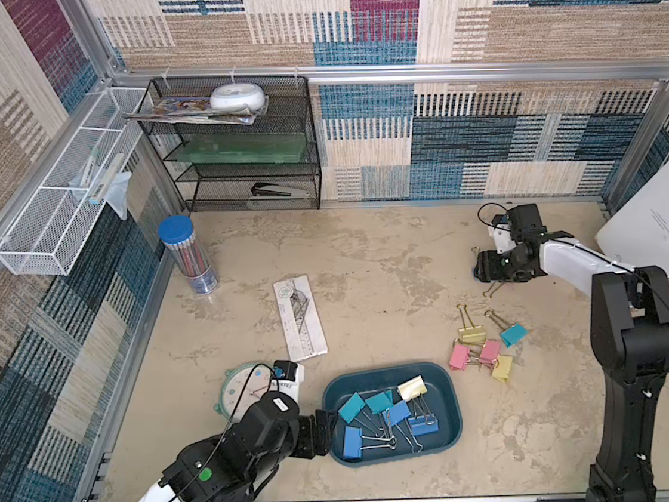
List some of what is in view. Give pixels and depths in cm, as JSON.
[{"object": "teal plastic storage box", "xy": [379, 413], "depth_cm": 85.7}, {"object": "green round alarm clock", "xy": [240, 384], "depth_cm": 89.1}, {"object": "packaged ruler card", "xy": [305, 338], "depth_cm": 97.2}, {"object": "green tray on shelf", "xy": [277, 147], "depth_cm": 107.9}, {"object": "black wire shelf rack", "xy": [231, 143], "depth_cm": 105.9}, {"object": "blue-lid pencil tube", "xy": [178, 233], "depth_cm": 91.5}]
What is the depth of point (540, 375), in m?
0.919
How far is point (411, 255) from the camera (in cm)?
112.2
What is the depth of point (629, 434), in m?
0.620
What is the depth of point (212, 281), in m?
1.043
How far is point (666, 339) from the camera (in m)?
0.578
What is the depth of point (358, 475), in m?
0.811
